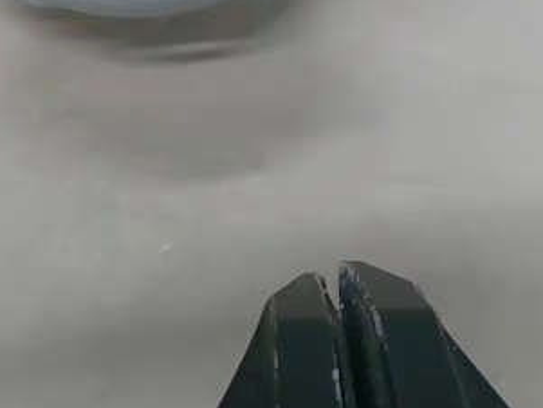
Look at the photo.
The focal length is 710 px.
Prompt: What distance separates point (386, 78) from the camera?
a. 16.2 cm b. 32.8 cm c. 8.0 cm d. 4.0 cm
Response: a. 16.2 cm

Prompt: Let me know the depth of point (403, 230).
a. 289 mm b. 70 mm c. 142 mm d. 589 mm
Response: c. 142 mm

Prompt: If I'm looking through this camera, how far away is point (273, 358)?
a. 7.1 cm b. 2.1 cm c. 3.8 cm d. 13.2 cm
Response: a. 7.1 cm

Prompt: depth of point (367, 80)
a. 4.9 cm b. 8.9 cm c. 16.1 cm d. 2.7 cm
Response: c. 16.1 cm

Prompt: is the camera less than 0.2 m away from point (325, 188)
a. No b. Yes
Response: b. Yes

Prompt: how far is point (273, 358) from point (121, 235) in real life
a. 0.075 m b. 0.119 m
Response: a. 0.075 m

